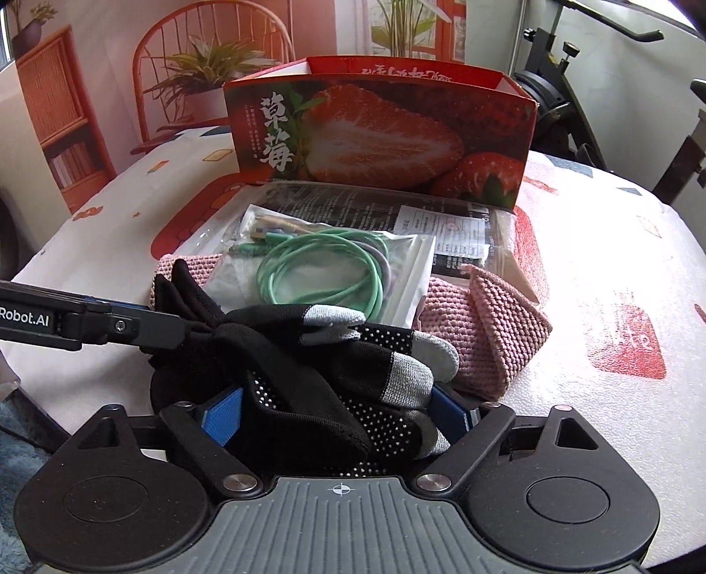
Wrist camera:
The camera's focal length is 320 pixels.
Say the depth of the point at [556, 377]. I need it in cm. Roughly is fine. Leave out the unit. 18
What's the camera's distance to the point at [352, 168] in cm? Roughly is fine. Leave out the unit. 31
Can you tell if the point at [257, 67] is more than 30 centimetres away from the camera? yes
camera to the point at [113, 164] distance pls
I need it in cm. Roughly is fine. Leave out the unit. 69
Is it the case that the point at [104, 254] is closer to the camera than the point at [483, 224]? no
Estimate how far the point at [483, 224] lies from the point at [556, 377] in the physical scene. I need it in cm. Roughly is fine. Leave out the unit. 13
